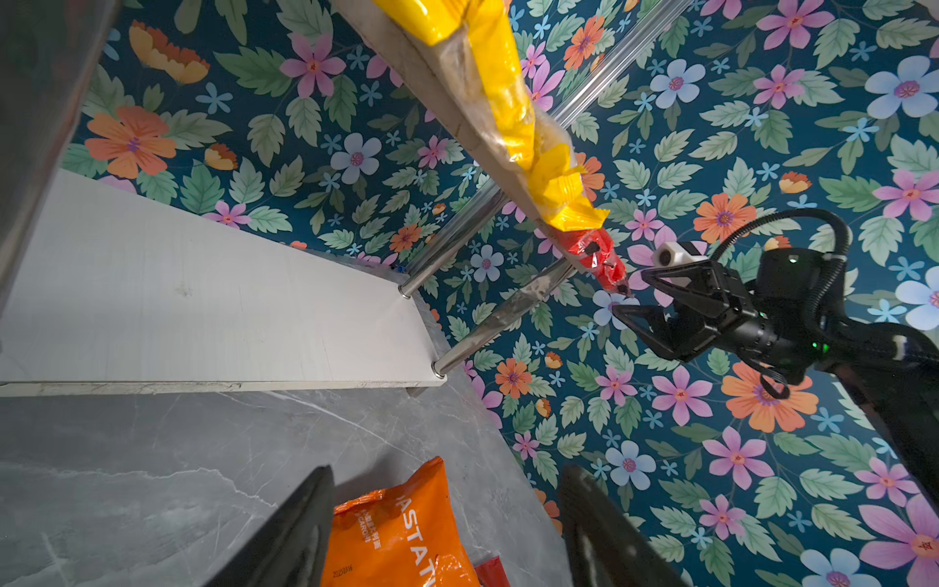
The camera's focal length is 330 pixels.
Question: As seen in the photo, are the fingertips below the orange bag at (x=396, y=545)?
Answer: no

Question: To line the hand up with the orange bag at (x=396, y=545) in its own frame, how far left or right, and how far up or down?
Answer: 5.6 cm to the left, 26.1 cm down

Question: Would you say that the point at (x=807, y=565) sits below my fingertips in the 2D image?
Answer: yes

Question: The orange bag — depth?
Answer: around 32.1 cm

